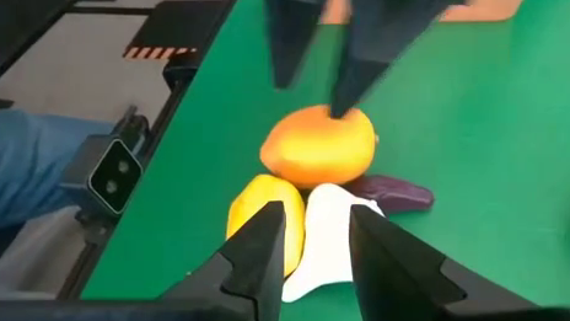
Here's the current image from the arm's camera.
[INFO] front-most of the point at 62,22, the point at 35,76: the point at 35,76
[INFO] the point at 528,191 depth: 27 centimeters
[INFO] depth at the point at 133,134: 32 centimeters
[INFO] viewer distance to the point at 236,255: 7 centimeters
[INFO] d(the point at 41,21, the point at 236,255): 254 centimeters
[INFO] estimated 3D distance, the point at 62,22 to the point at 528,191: 248 centimeters
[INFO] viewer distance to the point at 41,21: 211 centimeters
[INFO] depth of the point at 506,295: 6 centimeters
